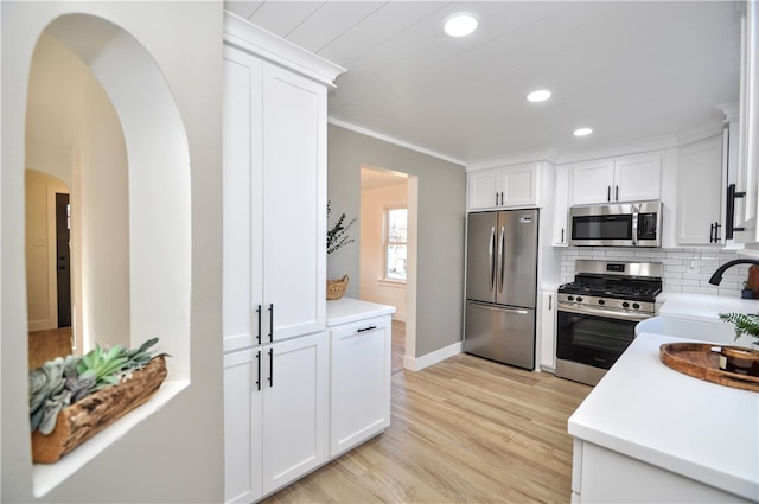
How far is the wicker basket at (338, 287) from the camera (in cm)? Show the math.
Opposite edges: (348, 275), (327, 300)
Real span ≈ 24.8 cm
Span in the image = sqrt((348 - 327)^2 + (300 - 275)^2) = 33 px
Focal length ≈ 340 px
Distance = focal length * real span / span in the image = 340 * 24.8 / 33 = 255.5 cm
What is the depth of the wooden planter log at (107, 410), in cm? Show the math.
Opposite edges: (31, 455), (166, 364)
Real span ≈ 38.8 cm
Span in the image = sqrt((166 - 31)^2 + (455 - 364)^2) = 163 px
Distance = focal length * real span / span in the image = 340 * 38.8 / 163 = 80.9 cm
